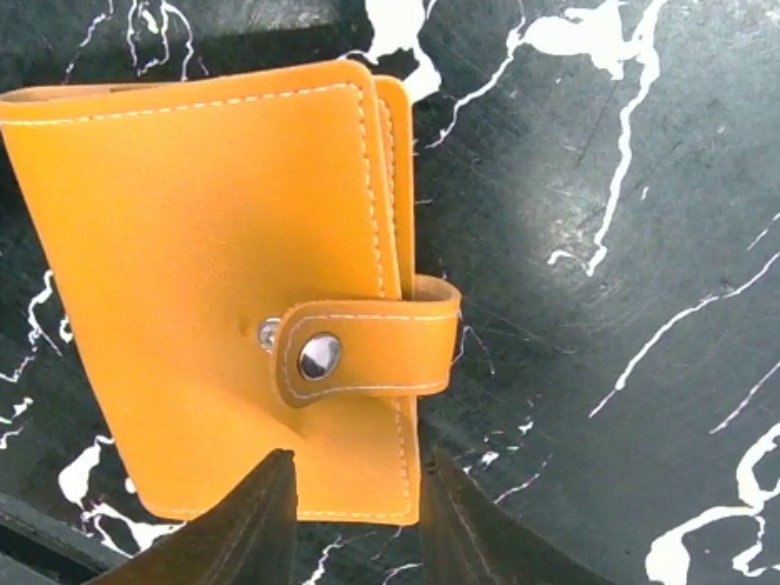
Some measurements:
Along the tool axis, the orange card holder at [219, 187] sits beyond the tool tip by 2.8 centimetres.
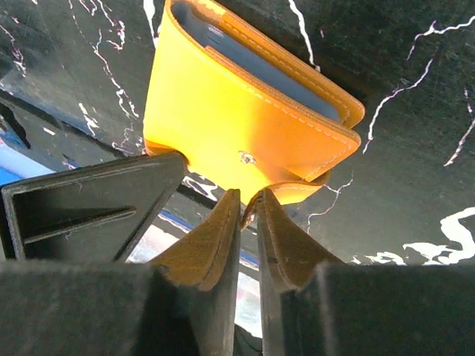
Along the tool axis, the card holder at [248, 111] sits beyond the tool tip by 1.2 centimetres.
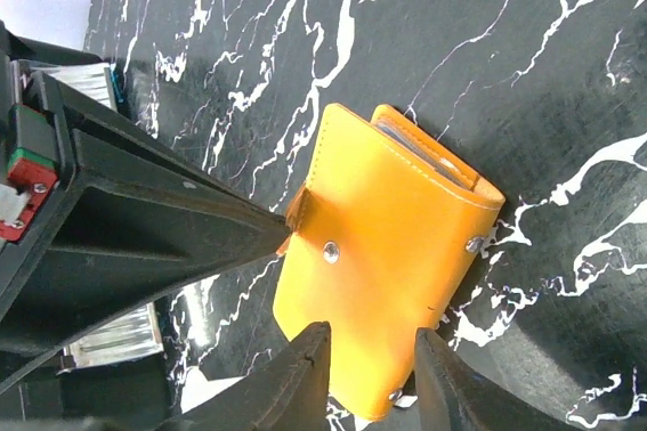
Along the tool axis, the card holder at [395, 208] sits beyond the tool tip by 4.5 centimetres.
